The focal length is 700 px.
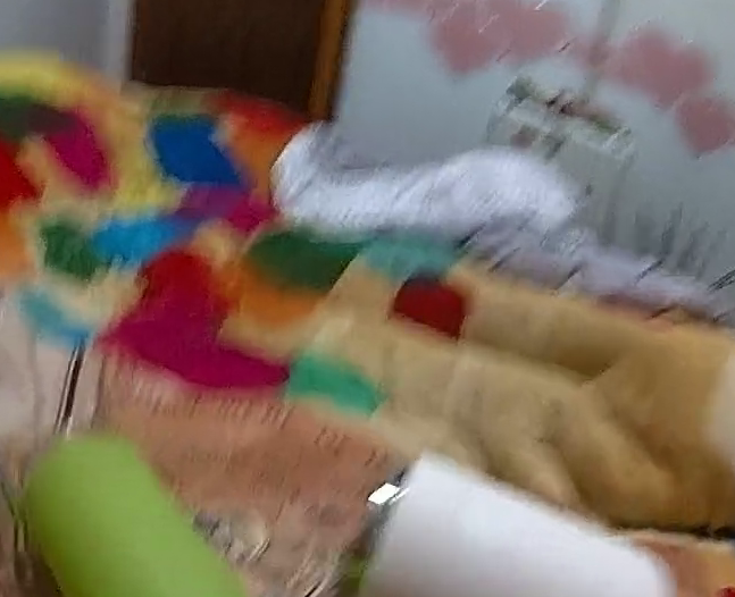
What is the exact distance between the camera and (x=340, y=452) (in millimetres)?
512

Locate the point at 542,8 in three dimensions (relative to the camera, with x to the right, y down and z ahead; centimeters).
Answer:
(54.6, -86.3, 190.1)

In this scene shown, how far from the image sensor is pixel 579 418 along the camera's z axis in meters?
0.601

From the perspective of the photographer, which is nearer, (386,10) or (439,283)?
(439,283)

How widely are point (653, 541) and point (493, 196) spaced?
514 millimetres

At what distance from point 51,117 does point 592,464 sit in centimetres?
74.0

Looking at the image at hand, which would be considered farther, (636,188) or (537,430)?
(636,188)

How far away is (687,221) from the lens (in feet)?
6.632

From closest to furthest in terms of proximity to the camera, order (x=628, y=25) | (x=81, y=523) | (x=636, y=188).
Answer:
(x=81, y=523) → (x=628, y=25) → (x=636, y=188)

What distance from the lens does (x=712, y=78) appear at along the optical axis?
1.860m

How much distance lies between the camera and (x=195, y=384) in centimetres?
55.8

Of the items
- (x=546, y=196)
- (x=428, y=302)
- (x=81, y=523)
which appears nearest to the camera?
(x=81, y=523)

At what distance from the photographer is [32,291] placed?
0.619 meters

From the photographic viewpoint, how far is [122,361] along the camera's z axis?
547mm

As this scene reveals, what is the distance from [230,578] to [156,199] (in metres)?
0.722

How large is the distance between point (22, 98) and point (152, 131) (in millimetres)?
197

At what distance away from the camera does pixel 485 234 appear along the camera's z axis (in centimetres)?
81.3

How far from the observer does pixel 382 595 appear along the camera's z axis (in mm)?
255

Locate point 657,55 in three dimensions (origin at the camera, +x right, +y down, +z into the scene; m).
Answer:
(0.880, -0.754, 1.876)

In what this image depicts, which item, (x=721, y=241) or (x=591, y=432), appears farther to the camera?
(x=721, y=241)

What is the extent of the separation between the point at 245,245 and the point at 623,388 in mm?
430

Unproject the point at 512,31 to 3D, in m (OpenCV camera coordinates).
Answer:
(0.457, -0.795, 1.941)

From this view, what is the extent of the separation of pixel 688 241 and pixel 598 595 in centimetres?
203.4
